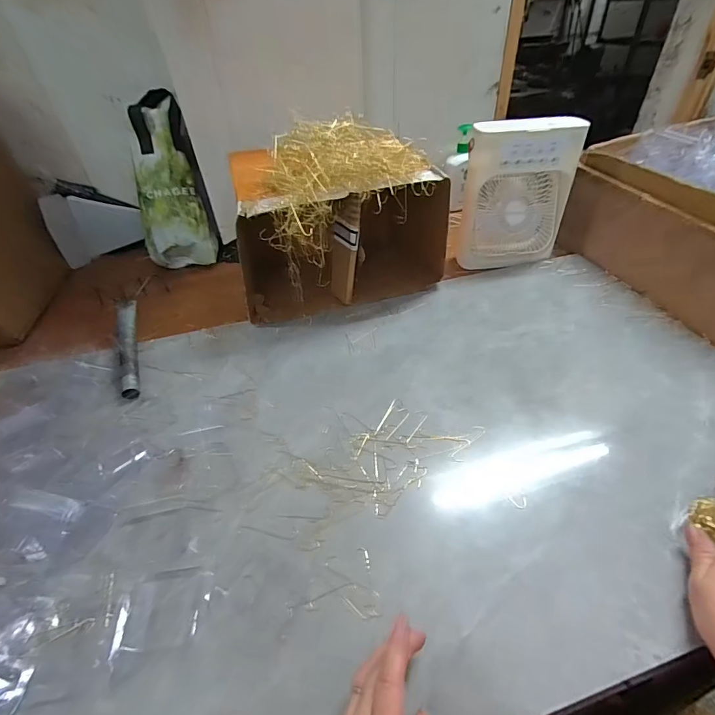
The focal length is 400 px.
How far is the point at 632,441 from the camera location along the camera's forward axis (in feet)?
1.566

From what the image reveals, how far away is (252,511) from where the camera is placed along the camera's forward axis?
441 mm

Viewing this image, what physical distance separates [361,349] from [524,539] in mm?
347

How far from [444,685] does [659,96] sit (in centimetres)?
183.6

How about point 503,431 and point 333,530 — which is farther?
point 503,431

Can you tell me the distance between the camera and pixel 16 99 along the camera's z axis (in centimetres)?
77.0

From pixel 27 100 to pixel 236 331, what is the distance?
61.6cm

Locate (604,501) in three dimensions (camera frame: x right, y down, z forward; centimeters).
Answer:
(27.0, 15.7, 42.4)

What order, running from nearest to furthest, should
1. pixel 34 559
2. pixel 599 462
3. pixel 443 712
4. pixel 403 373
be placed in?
pixel 443 712 → pixel 34 559 → pixel 599 462 → pixel 403 373

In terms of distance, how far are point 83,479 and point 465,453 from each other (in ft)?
1.503

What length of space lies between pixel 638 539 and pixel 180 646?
447 millimetres

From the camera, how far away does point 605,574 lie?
36.8cm

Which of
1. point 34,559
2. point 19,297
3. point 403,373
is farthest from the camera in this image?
point 19,297

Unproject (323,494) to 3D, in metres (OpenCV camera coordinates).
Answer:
(-0.038, 0.155, 0.447)

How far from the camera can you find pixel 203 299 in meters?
0.814

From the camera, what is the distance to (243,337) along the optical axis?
2.189ft

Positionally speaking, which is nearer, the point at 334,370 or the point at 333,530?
the point at 333,530

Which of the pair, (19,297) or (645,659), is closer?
(645,659)

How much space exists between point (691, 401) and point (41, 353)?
95.1 centimetres

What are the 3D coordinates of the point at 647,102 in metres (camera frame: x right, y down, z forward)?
(1.037, -0.910, 1.417)

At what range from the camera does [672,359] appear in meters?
0.580

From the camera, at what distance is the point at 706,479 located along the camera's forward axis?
1.433 feet

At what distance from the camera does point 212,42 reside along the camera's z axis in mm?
696
